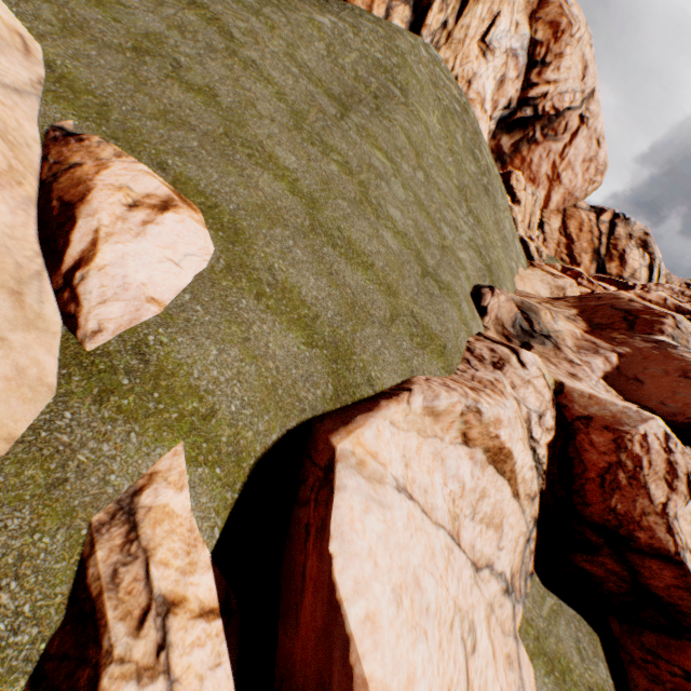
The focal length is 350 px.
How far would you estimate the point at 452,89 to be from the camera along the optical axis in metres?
24.2

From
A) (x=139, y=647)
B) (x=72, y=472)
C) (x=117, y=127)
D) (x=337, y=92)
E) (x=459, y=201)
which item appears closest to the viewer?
(x=139, y=647)

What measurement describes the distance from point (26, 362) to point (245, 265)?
3.67 metres

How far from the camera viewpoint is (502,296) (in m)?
13.8

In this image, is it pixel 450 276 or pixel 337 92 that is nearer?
pixel 450 276

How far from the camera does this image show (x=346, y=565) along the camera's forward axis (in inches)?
157

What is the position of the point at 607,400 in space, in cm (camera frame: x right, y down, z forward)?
(814, 170, 1074)

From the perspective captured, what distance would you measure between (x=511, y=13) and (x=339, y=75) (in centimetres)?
3159

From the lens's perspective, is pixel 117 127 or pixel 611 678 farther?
pixel 611 678

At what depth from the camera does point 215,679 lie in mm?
3527

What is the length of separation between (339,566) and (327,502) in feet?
2.54

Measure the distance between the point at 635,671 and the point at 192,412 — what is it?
43.9 ft

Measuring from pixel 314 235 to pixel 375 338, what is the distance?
2971 millimetres

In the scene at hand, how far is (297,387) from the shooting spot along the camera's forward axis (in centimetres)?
620

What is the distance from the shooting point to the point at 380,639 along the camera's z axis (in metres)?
3.86

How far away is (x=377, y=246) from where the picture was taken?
10133mm

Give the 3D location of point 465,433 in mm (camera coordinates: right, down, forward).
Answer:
(2690, 1966, 7719)

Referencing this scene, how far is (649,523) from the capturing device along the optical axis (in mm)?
9508

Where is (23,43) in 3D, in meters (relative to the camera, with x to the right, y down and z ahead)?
(-6.04, -5.66, 6.48)

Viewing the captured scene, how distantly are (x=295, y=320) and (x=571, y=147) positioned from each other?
186ft

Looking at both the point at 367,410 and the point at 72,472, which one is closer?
the point at 72,472

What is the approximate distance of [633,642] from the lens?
31.8ft

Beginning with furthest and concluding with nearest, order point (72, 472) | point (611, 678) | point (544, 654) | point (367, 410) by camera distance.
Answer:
1. point (611, 678)
2. point (544, 654)
3. point (367, 410)
4. point (72, 472)
